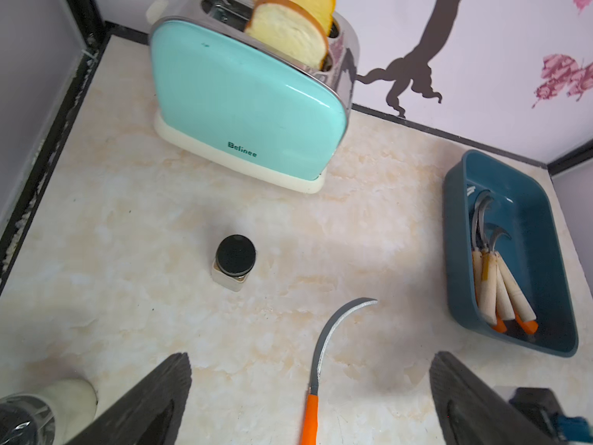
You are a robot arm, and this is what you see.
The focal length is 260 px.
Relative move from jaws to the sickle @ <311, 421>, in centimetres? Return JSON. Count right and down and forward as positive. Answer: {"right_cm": 0.5, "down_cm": 27.5, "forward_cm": 12.6}
